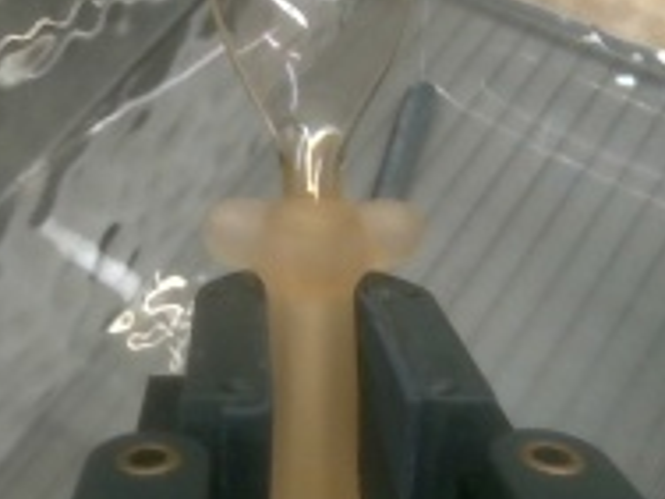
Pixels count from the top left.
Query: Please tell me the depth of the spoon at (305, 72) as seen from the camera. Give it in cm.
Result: 9.3
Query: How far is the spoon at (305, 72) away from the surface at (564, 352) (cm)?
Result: 15.1
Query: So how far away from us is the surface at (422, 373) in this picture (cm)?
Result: 7.5
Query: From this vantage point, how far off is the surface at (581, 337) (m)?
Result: 0.221
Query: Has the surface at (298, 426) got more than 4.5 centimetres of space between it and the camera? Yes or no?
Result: Yes.
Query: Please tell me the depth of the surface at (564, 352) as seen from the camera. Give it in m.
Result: 0.219
